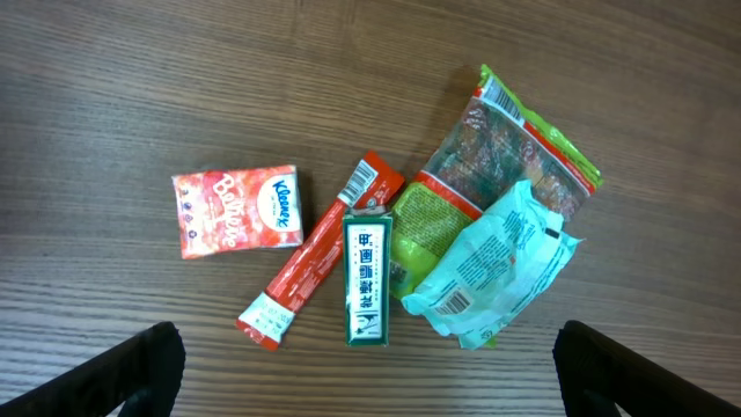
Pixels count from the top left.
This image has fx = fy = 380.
Relative to the gripper, the red packet near [237, 204] is on the left.
Moving straight along its axis, the tool tip reaches the level of the red packet near [237, 204] after 0.13 metres.
